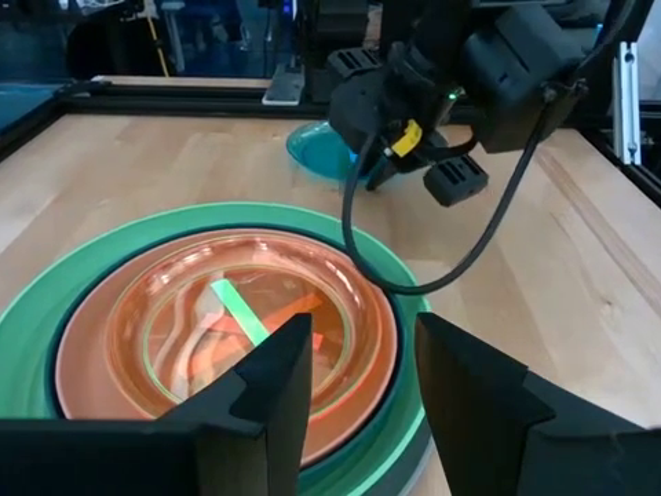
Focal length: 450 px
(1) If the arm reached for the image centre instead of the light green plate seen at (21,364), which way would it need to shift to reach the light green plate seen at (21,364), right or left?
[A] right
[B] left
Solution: B
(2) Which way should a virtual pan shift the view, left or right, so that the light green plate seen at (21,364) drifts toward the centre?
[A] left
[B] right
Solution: A
